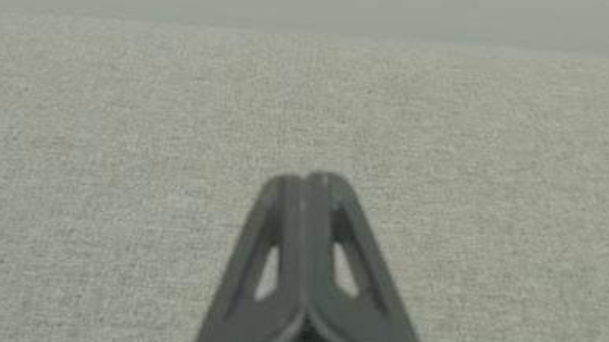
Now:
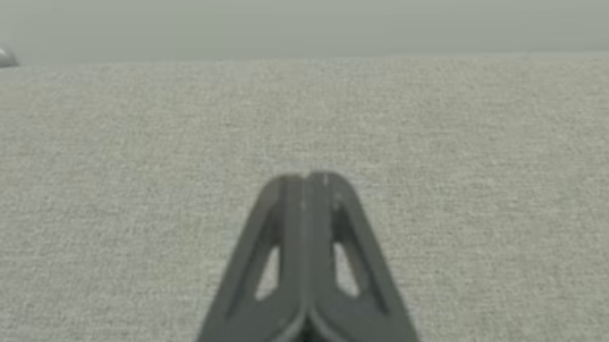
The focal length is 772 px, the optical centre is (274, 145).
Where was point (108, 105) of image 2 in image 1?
[78, 50]
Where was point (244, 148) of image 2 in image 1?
[214, 99]
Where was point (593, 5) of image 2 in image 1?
[550, 18]
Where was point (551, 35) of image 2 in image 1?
[507, 44]
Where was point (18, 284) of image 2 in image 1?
out of view
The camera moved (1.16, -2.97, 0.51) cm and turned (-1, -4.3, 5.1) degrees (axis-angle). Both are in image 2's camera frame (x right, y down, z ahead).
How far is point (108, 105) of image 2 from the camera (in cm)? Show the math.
Same point in image 1: (78, 50)
Lens distortion: small
With the camera's turn undone = (78, 50) rotated by (1, 4.3, -5.1) degrees = (130, 53)
Shift in y = 53 − 105 = -52 px
Pixels from centre = 53 − 145 = -92 px
Depth = (focal length × move down − pixels from centre × move ahead) ÷ shift = (772 × (-2.97) − (-92) × 0.51) ÷ (-52) = (-2292.84 − (-46.92)) ÷ (-52) = -2245.92 ÷ (-52) = 43.2 cm
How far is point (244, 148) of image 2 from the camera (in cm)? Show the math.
Same point in image 1: (214, 99)
Lens distortion: small
With the camera's turn undone = (214, 99) rotated by (1, 4.3, -5.1) degrees = (268, 89)
Shift in y = 89 − 148 = -59 px
Pixels from centre = 89 − 145 = -56 px
Depth = (focal length × move down − pixels from centre × move ahead) ÷ shift = (772 × (-2.97) − (-56) × 0.51) ÷ (-59) = (-2292.84 − (-28.56)) ÷ (-59) = -2264.28 ÷ (-59) = 38.4 cm
